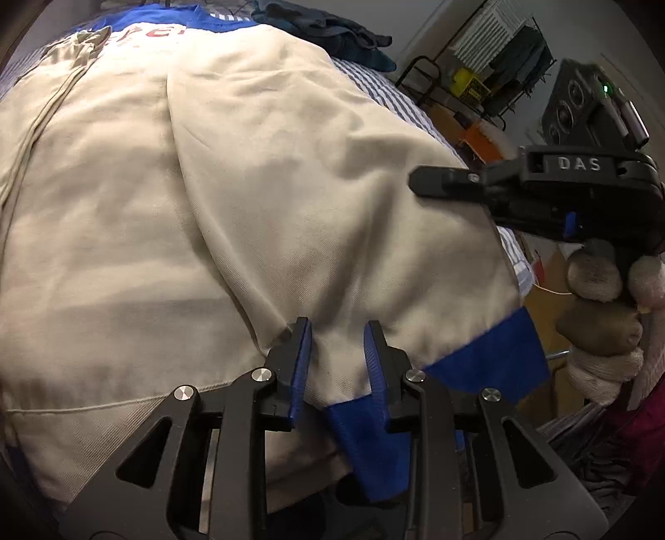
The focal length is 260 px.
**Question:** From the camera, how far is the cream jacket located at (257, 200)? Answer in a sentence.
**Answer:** From where the picture was taken, the cream jacket located at (257, 200) is about 13.3 centimeters away.

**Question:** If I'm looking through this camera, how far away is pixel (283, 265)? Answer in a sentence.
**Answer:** Measured from the camera, pixel (283, 265) is 12.3 centimeters away.

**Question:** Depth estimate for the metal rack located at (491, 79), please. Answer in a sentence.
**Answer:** In this image, the depth of the metal rack located at (491, 79) is roughly 158.7 centimeters.

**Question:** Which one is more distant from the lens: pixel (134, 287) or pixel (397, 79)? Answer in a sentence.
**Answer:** Comparing pixel (134, 287) with pixel (397, 79), the object at greater depth is pixel (397, 79).

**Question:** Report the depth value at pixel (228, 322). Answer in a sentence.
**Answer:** Pixel (228, 322) lies at roughly 10.3 centimeters from the camera.

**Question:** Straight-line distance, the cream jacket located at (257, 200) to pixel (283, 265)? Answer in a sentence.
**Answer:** The distance of the cream jacket located at (257, 200) from pixel (283, 265) is about 4.0 centimeters.

